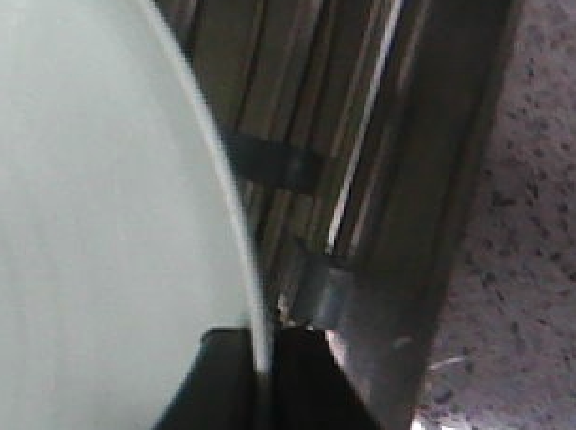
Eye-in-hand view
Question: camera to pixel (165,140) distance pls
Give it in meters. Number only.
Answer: 0.134

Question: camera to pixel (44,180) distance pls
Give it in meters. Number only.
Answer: 0.141

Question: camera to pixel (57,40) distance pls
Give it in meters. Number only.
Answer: 0.137

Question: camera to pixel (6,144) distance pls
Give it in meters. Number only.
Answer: 0.142

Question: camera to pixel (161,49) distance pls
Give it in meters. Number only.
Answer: 0.126

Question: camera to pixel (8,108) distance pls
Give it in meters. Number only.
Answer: 0.141

